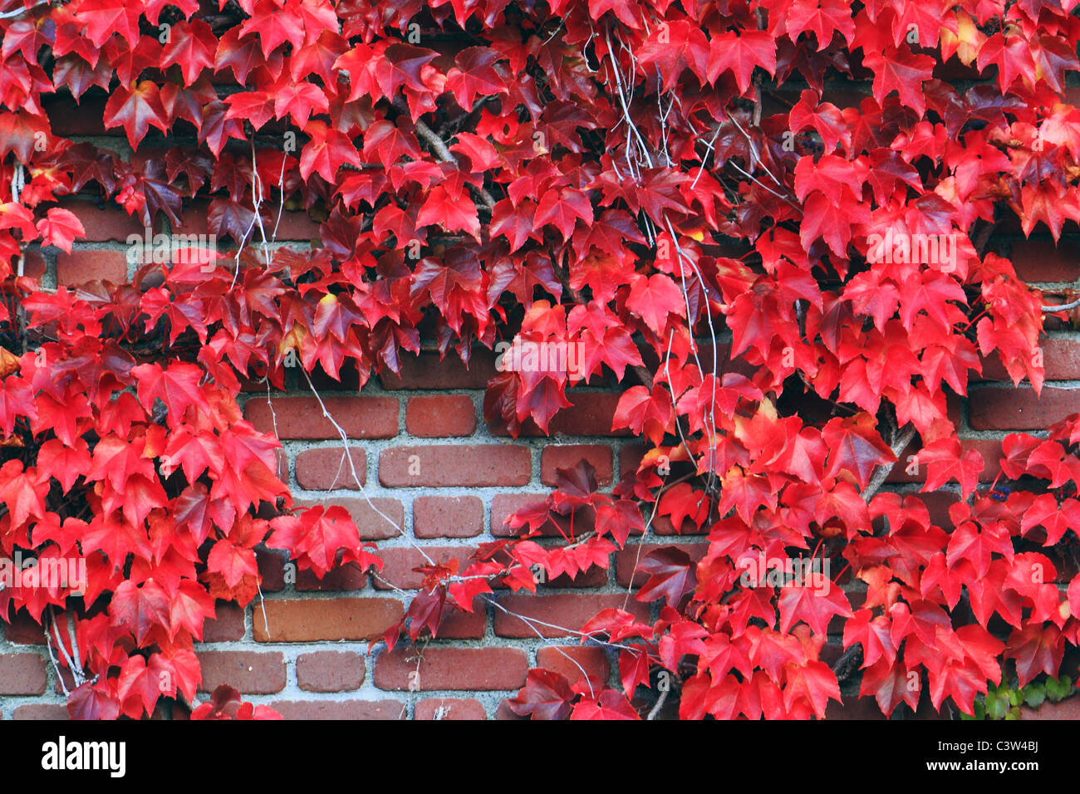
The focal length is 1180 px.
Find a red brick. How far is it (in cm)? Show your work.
Location: (452, 669)
Edges: (375, 669), (528, 668)
Span in pixels = sqrt((528 - 375)^2 + (669 - 668)^2) = 153 px
Actual span ≈ 22.0 cm
Distance = focal length * actual span / span in pixels = 1180 * 22.0 / 153 = 169.7 cm
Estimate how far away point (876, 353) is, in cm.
162.8
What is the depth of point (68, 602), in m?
1.68
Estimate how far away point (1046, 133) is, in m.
1.64
